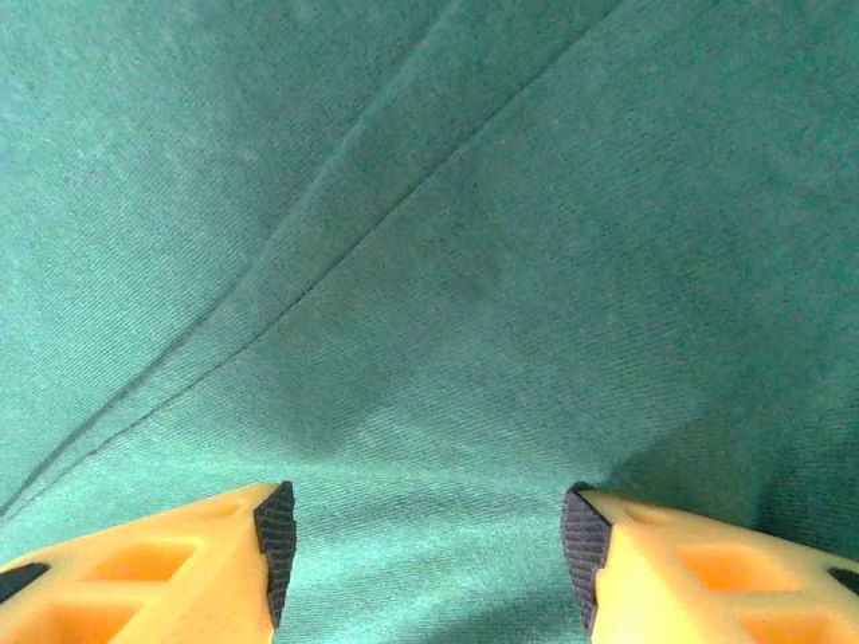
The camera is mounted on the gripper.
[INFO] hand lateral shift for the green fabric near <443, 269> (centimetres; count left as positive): -0.1
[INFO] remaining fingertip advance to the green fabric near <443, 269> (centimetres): 0.9
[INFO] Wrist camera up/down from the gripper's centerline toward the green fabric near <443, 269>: up
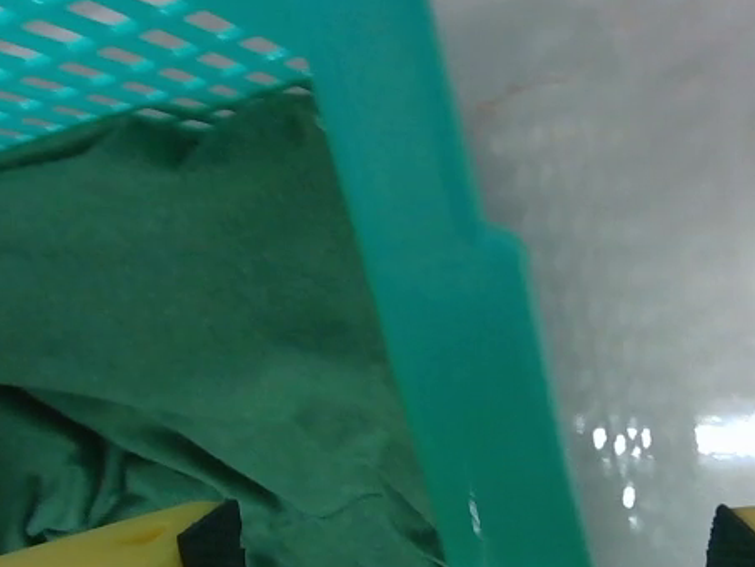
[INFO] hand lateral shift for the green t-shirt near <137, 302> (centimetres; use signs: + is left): 9.6
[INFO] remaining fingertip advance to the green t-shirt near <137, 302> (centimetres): 9.5
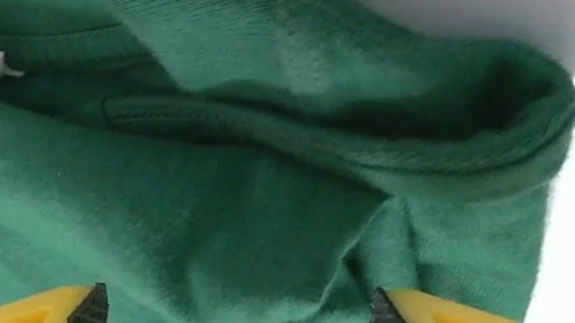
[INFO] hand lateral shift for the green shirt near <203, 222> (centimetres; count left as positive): 0.7
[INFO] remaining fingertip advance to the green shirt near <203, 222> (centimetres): 2.3
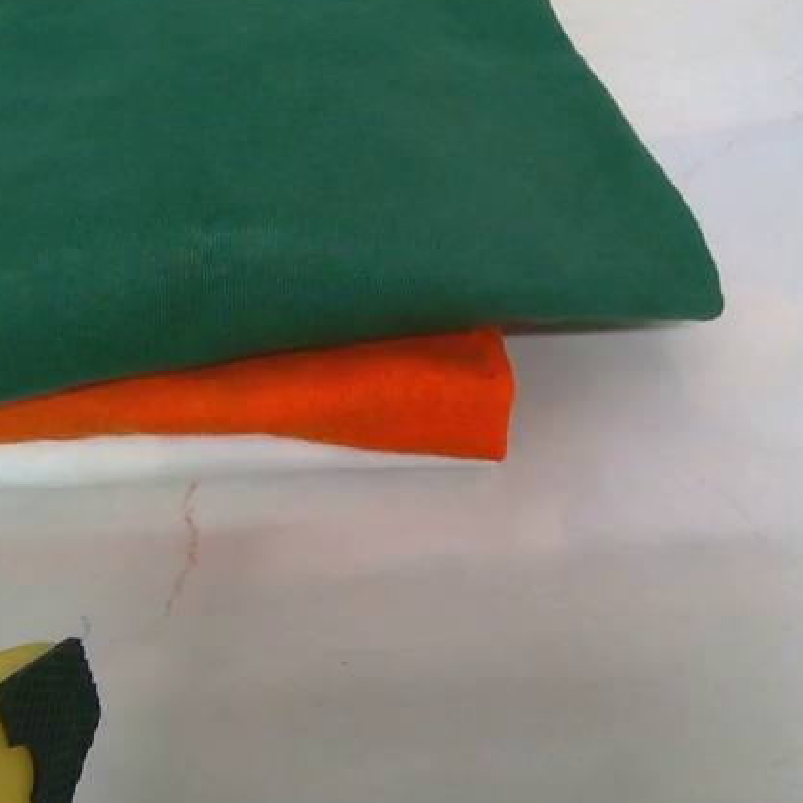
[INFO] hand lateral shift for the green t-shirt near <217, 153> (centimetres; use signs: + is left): 5.4
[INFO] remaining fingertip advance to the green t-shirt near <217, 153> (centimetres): 10.6
